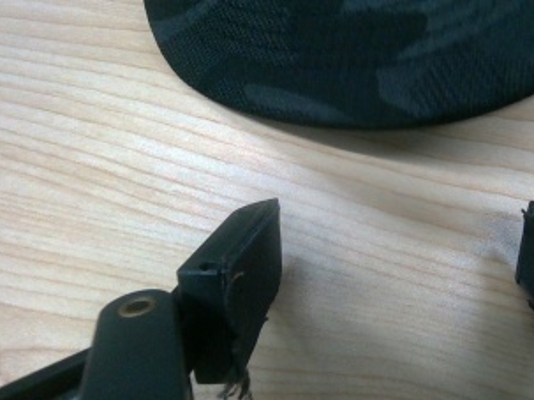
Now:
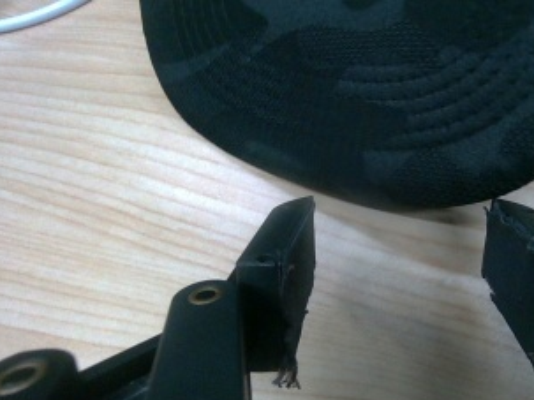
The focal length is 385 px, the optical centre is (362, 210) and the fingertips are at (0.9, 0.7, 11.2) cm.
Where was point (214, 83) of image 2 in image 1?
[211, 32]
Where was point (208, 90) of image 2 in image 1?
[205, 41]
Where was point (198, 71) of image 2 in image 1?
[195, 23]
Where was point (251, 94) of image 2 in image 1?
[250, 35]
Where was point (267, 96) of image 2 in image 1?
[267, 33]
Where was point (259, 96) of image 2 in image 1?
[259, 35]
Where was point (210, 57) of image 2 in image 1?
[207, 4]
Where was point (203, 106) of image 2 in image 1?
[199, 59]
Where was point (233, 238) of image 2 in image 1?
[237, 202]
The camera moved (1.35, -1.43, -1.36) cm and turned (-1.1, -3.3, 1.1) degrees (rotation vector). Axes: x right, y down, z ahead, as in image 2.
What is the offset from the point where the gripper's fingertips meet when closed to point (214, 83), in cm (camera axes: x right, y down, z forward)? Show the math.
In image 1: (211, 32)
Lens distortion: small
Corrected for the turn = (211, 32) rotated by (1.1, 3.3, -1.1) degrees = (231, 29)
Disparity in y = 29 - 83 = -54 px
Pixels from centre = 29 - 210 = -181 px
Depth = (focal length * move down - pixels from centre * move ahead) / disparity = (385 * (-1.43) - (-181) * (-1.36)) / (-54) = (-550.55 - 246.16) / (-54) = -796.71 / (-54) = 14.8 cm
Right of the camera = (x - centre x) * depth / focal length = (214 - 362) * 14.8 / 385 = -5.7 cm
Down from the camera = (y - centre y) * depth / focal length = (83 - 210) * 14.8 / 385 = -4.9 cm
From the fingertips = (right, down, depth) - fingertips = (-5.7, -4.9, 14.8) - (0.9, 0.7, 11.2) = (-6.6, -5.6, 3.6) cm
Is that point where the fingertips would close? no
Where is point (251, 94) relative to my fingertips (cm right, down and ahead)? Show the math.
In image 1: (250, 35)
Lens distortion: small
Corrected for the turn = (250, 35) rotated by (1.1, 3.3, -1.1) degrees = (269, 31)
Disparity in y = 31 - 94 = -63 px
Pixels from centre = 31 - 210 = -179 px
Depth = (focal length * move down - pixels from centre * move ahead) / disparity = (385 * (-1.43) - (-179) * (-1.36)) / (-63) = (-550.55 - 243.44) / (-63) = -793.99 / (-63) = 12.6 cm
Right of the camera = (x - centre x) * depth / focal length = (251 - 362) * 12.6 / 385 = -3.6 cm
Down from the camera = (y - centre y) * depth / focal length = (94 - 210) * 12.6 / 385 = -3.8 cm
From the fingertips = (right, down, depth) - fingertips = (-3.6, -3.8, 12.6) - (0.9, 0.7, 11.2) = (-4.5, -4.5, 1.4) cm
Is that point where the fingertips would close? no
